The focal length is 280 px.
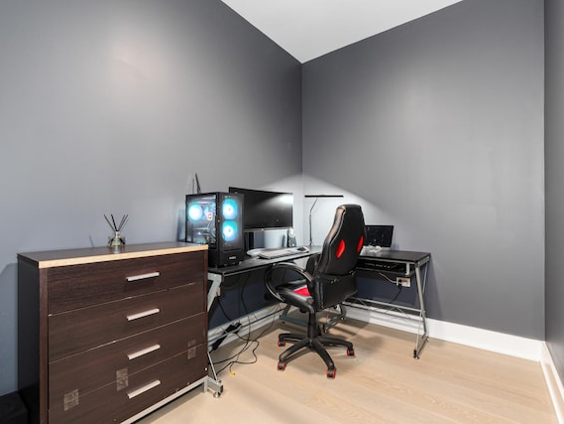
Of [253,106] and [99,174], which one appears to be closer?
[99,174]

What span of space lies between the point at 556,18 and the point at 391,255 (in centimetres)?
194

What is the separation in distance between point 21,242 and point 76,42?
3.94 ft

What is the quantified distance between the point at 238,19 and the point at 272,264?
2376mm

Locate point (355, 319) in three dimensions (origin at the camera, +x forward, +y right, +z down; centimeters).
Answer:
(304, 79, 115)

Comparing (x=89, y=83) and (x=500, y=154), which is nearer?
(x=89, y=83)

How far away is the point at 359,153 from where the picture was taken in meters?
3.11

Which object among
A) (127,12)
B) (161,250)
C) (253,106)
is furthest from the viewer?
(253,106)

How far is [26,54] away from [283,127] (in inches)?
89.6

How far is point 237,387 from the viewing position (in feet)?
6.11

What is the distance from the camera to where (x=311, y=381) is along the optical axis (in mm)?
1922

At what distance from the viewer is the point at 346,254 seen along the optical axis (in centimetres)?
202

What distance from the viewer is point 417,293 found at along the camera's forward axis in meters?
2.71

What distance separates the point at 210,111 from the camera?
251cm

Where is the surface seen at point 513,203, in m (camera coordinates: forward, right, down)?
(2.26, 1.88, -0.07)

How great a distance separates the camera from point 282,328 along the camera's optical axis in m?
2.83

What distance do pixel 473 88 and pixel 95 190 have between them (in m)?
3.07

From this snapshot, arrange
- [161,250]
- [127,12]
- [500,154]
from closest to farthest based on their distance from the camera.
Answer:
[161,250] < [127,12] < [500,154]

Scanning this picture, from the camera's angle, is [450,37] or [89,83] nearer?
[89,83]

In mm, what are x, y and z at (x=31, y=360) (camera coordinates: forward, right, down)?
(1288, -1118, 664)

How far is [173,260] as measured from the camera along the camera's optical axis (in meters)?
1.64

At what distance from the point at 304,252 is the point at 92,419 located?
5.76 ft

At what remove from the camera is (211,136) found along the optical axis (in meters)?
2.52
